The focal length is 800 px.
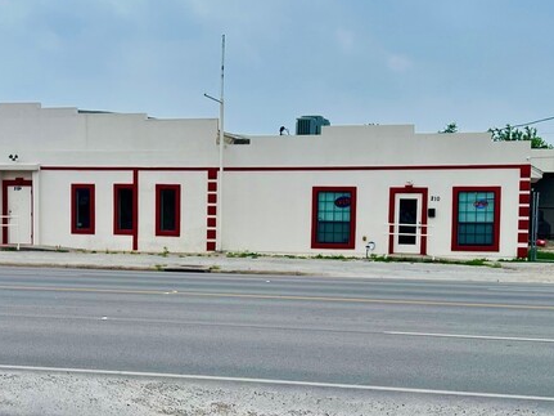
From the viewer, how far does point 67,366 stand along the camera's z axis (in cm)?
914

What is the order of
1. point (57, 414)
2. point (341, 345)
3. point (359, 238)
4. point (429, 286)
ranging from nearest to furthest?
point (57, 414), point (341, 345), point (429, 286), point (359, 238)

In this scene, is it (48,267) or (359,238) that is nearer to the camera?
(48,267)

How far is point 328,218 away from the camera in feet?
91.6

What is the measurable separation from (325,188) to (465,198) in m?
4.53

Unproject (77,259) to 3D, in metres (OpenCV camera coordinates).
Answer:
(-6.30, 1.64, 25.11)

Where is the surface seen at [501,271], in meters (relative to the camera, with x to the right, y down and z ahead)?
(6.38, 1.77, 24.05)

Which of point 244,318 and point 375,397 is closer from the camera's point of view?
point 375,397

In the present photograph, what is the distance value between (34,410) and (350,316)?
23.4ft

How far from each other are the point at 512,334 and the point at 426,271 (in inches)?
458

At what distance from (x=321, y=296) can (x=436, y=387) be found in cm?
793

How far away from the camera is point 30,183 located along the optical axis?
95.2ft

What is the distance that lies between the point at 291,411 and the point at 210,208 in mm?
20611

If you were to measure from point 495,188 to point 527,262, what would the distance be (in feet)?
8.17

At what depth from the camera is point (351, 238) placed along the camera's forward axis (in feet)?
91.2

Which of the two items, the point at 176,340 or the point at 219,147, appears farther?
the point at 219,147

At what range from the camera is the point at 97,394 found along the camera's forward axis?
795 cm

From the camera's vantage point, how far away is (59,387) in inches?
323

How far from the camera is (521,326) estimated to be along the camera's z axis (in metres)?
12.9

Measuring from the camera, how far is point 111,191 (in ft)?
93.3

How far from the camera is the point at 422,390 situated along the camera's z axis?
8596mm

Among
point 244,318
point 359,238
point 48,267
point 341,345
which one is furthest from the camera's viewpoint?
point 359,238

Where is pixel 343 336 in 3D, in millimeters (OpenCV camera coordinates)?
(912, 1784, 11531)
